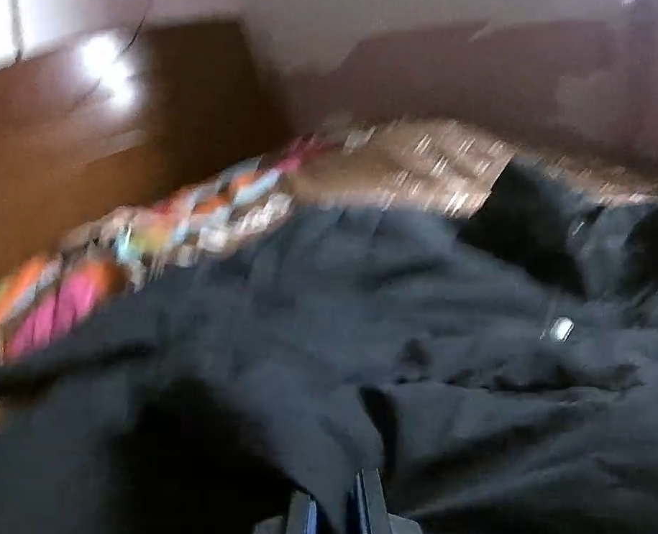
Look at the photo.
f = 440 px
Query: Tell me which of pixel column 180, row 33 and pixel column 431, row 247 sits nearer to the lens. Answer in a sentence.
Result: Pixel column 180, row 33 and pixel column 431, row 247 differ in depth, and the closer of them is pixel column 431, row 247.
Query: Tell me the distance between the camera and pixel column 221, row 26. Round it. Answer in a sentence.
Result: The scene depth at pixel column 221, row 26 is 45 inches.
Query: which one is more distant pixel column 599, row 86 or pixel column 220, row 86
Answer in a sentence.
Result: In terms of distance to the camera, between pixel column 599, row 86 and pixel column 220, row 86 the larger belongs to pixel column 220, row 86.
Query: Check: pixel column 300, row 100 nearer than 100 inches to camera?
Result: Yes
